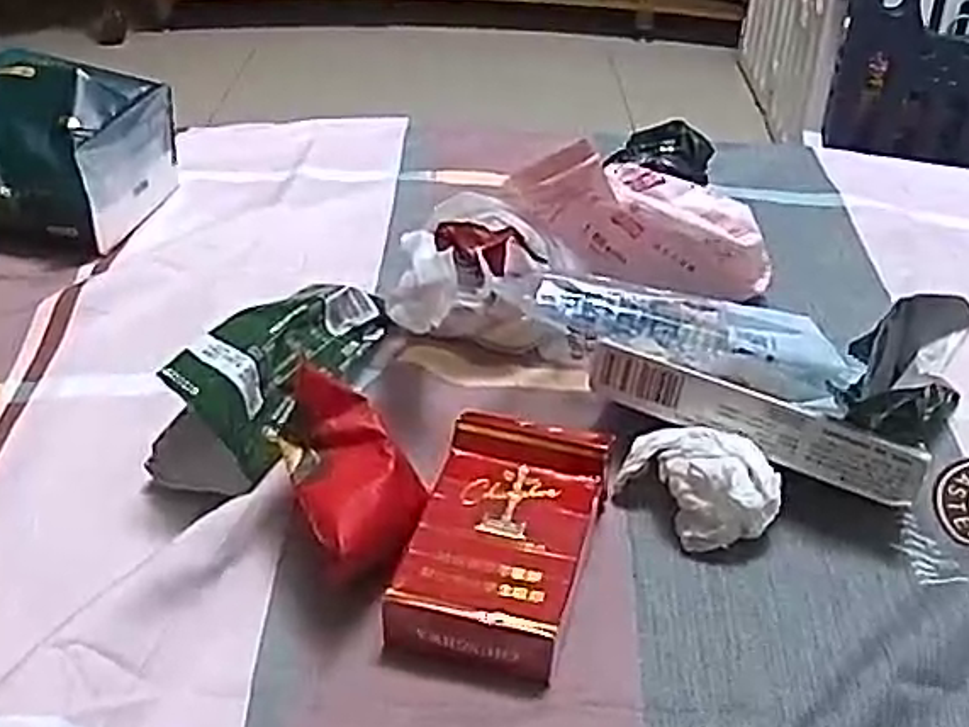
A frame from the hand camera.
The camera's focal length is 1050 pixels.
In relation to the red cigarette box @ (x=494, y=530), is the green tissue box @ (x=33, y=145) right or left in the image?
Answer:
left
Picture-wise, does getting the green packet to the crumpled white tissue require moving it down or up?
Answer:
down
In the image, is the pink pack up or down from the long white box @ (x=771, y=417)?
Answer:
up
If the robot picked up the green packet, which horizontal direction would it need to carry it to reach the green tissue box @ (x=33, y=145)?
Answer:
left
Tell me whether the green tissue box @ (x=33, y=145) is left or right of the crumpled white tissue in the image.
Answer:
left
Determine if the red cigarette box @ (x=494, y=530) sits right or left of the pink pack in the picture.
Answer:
left
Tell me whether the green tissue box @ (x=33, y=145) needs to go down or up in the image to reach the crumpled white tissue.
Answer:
down
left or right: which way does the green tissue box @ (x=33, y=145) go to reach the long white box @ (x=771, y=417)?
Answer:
right
